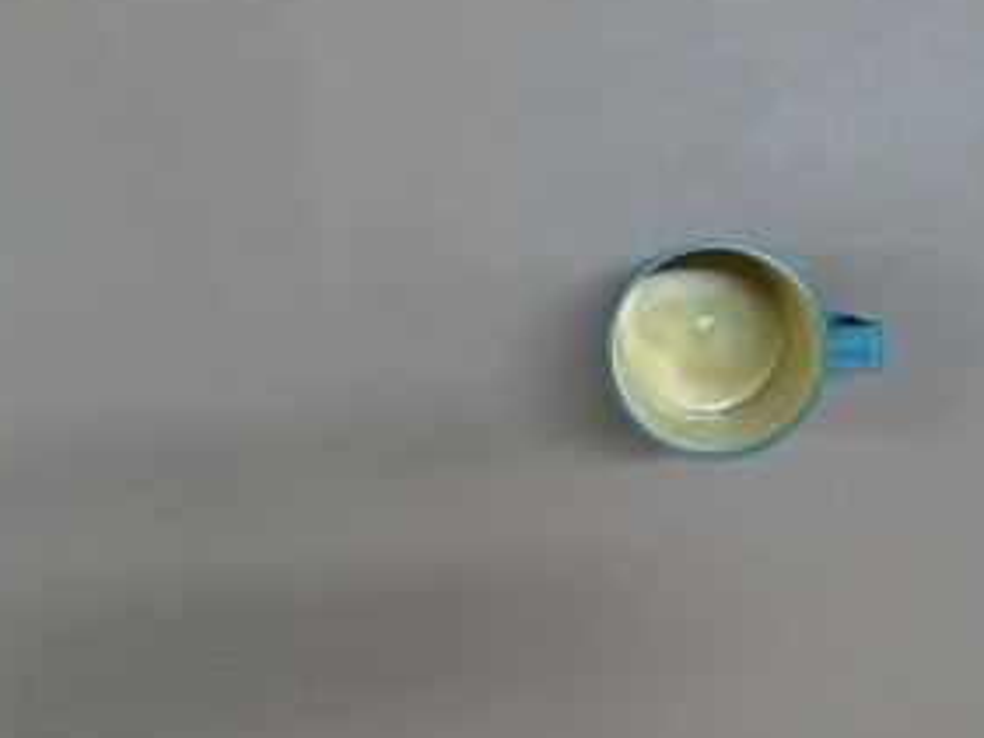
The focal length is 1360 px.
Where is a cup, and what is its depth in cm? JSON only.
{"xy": [726, 348], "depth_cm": 59.7}
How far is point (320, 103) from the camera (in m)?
0.591
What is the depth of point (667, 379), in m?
0.598
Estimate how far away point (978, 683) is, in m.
0.611
